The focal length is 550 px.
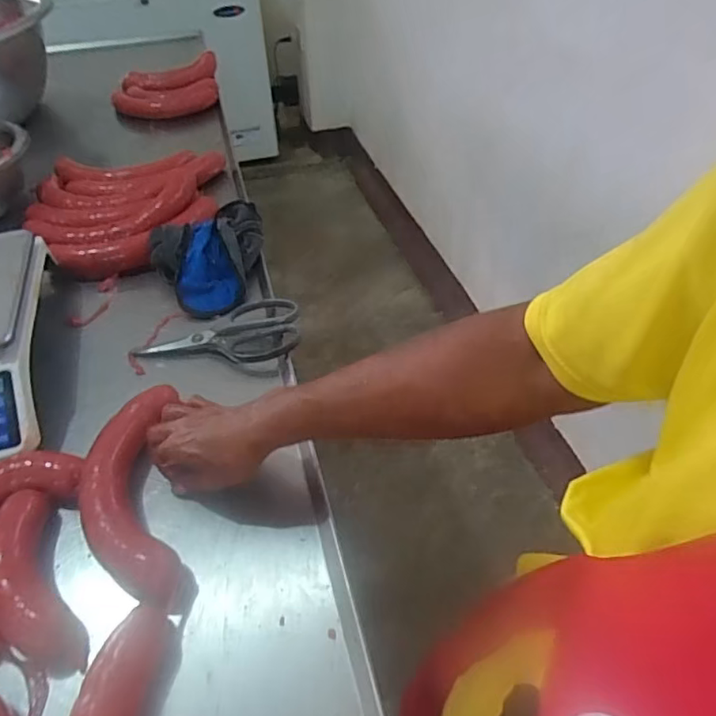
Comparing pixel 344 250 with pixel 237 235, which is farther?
pixel 344 250

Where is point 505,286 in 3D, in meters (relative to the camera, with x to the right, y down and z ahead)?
(0.372, -0.183, 1.394)

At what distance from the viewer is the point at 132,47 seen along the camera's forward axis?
1549 millimetres

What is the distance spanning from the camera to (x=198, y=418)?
494mm

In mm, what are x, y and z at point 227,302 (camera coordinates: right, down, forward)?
(-169, -72, 693)

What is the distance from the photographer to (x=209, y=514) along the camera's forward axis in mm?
508

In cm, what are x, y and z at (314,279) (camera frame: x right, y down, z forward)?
(-17.0, -30.3, 208.7)

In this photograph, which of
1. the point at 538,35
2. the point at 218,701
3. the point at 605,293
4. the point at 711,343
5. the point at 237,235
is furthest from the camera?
the point at 538,35

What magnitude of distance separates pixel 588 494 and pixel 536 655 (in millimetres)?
107

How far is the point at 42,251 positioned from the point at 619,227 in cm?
100.7

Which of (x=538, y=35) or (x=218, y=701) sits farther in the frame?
(x=538, y=35)

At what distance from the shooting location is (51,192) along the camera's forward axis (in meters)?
0.793

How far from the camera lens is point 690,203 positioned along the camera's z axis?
10.39 inches

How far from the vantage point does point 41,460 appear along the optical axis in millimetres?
508

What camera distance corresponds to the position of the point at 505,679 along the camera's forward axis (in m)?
0.393

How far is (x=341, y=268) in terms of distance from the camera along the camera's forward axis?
212.2cm

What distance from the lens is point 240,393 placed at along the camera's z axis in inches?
25.50

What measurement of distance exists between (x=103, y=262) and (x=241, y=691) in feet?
1.928

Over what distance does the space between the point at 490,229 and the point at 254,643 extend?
3.642ft

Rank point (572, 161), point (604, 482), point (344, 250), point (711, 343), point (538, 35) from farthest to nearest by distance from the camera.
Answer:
point (344, 250)
point (572, 161)
point (538, 35)
point (604, 482)
point (711, 343)

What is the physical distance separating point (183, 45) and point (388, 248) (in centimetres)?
102.4

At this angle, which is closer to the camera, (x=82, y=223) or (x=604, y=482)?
(x=604, y=482)

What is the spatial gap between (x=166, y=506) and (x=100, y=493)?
0.061m
